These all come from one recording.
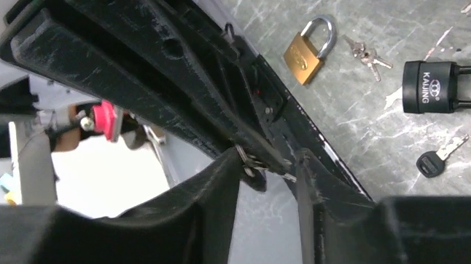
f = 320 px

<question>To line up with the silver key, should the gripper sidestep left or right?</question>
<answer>Right</answer>
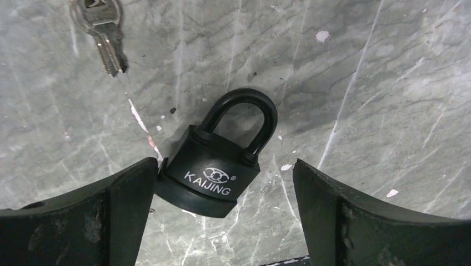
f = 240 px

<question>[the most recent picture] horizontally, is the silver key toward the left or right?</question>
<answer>Left</answer>
